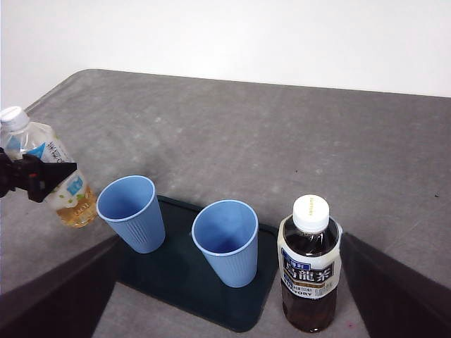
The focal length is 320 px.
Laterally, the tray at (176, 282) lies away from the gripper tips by 79 mm to the left.
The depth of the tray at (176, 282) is 462 mm.
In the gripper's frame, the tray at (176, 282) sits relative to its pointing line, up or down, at 250 mm down.
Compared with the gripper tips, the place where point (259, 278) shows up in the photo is lower.
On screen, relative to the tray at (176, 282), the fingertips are higher.
